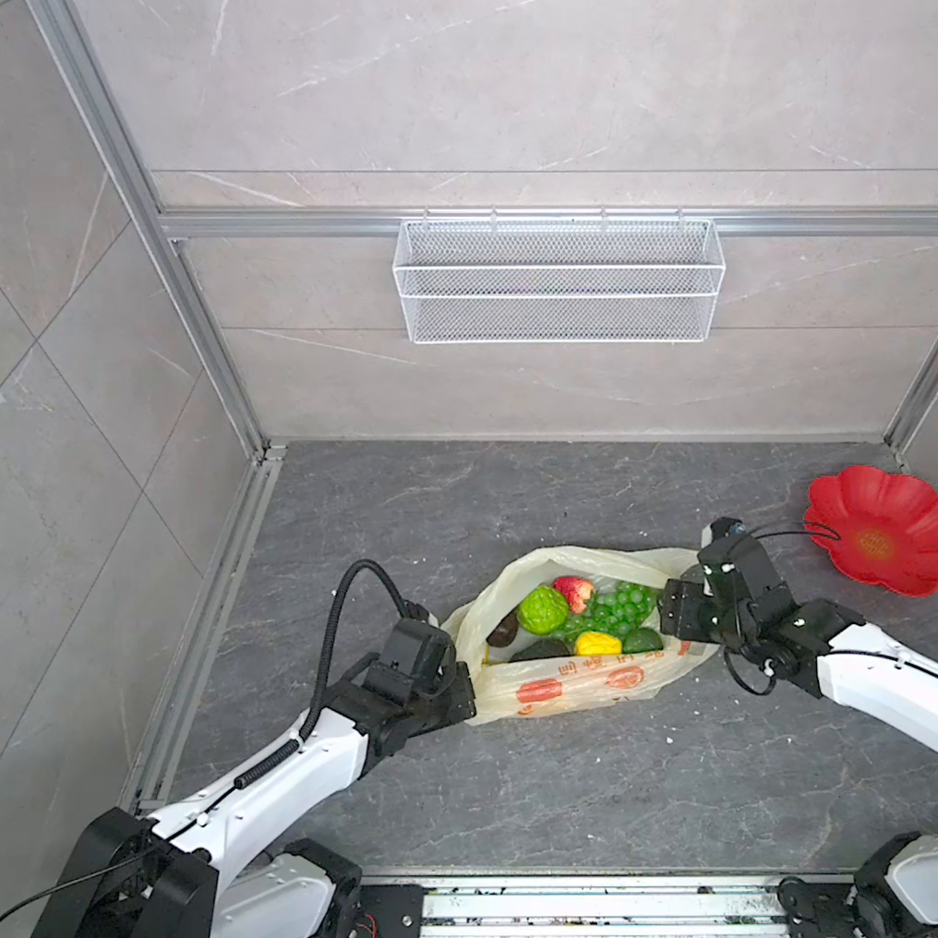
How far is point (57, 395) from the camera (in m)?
0.77
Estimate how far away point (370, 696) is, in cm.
64.1
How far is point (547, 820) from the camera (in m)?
0.82
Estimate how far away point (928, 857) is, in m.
0.61
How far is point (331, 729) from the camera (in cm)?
58.3
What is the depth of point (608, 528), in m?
1.11
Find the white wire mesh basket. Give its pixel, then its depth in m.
(477, 290), 0.901 m
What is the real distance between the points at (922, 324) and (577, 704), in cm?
81.8
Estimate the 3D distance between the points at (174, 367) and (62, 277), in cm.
23.1
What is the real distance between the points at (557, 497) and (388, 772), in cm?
50.7
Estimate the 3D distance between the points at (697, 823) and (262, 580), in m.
0.72
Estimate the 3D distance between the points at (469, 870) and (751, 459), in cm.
80.5
